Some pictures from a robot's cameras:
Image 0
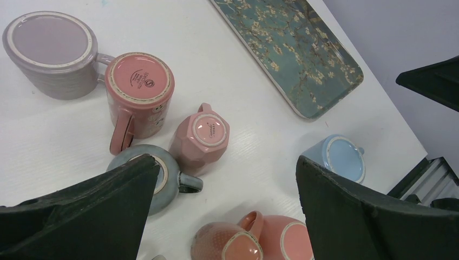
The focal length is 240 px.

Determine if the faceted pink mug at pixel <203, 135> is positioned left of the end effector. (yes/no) Yes
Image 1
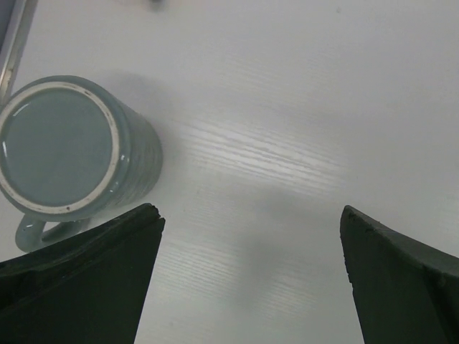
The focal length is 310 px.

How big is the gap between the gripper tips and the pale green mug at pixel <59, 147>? Roughly 5.8 in
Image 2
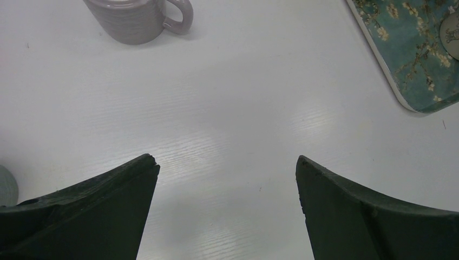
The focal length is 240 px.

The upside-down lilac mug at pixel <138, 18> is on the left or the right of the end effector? Left
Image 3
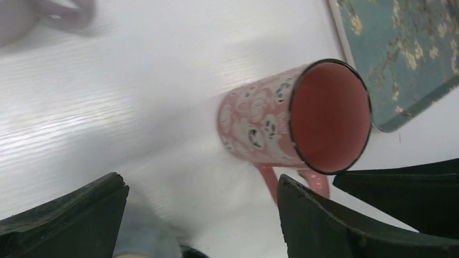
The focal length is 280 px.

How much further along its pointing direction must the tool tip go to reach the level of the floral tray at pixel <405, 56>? Roughly 11.3 in
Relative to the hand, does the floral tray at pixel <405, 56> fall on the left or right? Right
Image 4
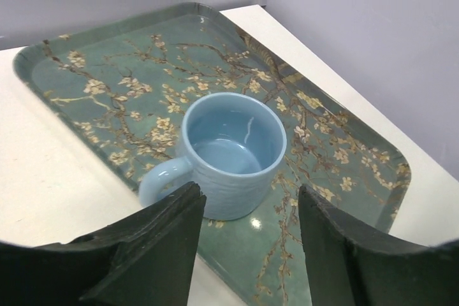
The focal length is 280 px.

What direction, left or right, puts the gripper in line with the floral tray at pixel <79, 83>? Left
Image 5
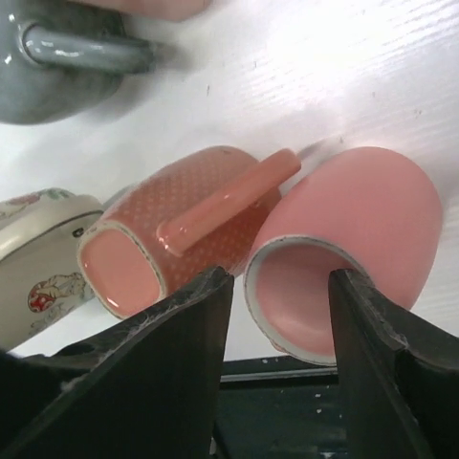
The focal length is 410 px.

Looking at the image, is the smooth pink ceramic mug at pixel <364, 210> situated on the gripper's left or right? Right
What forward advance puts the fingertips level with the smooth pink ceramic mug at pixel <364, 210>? Roughly 0.9 in
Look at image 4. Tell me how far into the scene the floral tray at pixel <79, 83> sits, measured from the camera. Roughly 12.6 in
